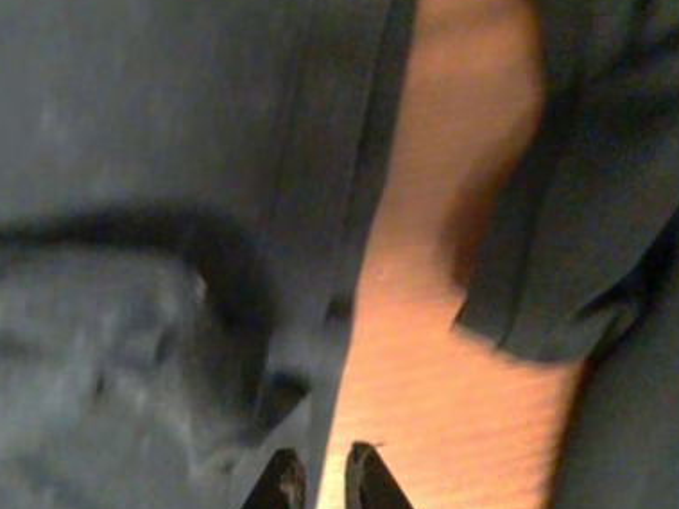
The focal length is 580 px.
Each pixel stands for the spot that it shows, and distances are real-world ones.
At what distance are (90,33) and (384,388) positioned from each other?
13.3 cm

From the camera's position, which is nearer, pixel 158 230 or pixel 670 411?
pixel 158 230

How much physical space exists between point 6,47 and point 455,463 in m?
0.180

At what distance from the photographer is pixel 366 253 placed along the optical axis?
0.576 ft

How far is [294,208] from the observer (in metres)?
0.171

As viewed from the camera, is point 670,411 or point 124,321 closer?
point 124,321

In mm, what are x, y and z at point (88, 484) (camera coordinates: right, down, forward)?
(-75, 68, 167)

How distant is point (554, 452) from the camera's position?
0.189m

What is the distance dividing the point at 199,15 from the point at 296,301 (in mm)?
86

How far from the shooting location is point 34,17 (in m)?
0.158

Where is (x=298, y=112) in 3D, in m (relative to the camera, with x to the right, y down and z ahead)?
(-0.012, -0.041, 0.170)

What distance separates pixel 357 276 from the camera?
176 millimetres

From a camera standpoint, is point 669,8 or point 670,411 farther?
point 670,411

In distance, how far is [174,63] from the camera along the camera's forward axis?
0.164m

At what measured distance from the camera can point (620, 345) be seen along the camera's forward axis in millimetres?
169

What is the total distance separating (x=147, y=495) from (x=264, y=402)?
0.045 m

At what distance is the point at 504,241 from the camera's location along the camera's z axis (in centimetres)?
16.0

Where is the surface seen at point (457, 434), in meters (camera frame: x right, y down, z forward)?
(0.037, 0.057, 0.184)

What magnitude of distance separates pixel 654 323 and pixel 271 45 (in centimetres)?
13.4

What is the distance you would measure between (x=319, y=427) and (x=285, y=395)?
0.050 ft

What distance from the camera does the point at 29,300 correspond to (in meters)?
0.162
